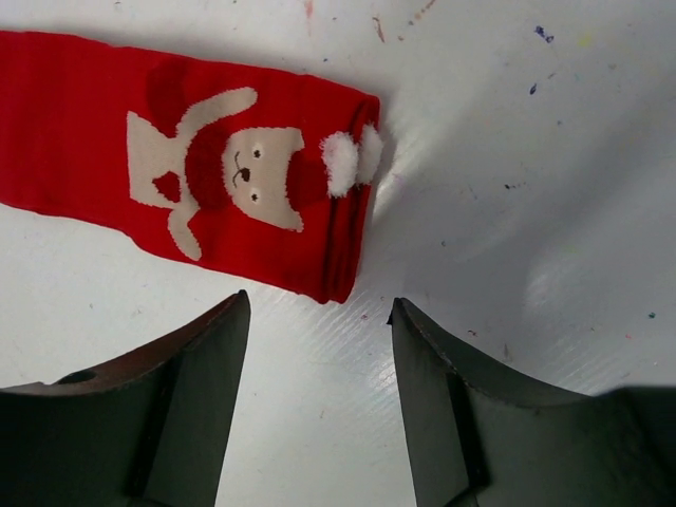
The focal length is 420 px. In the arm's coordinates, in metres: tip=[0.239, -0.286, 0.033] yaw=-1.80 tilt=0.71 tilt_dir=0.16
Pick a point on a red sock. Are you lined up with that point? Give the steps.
Red sock: at (236, 169)
Going straight down, the gripper lands at: (327, 298)
Gap right in the image: about -0.038 m
Gap up in the image: about 0.048 m
Image right, in the arm's axes = (cos(yaw), sin(yaw)) = (cos(-1.80), sin(-1.80)) = (-0.227, -0.974)
Image up, in the arm's axes = (-sin(yaw), cos(yaw)) = (0.974, -0.227)
Move = gap right * image right + gap up * image up = -0.038 * (-0.227, -0.974) + 0.048 * (0.974, -0.227) = (0.055, 0.026) m
Target = tip + move = (0.239, -0.286) + (0.055, 0.026) = (0.294, -0.260) m
Length of the move = sqrt(0.055^2 + 0.026^2) = 0.061 m
Lined up (within 0.02 m)? 0.061 >= 0.02, so no
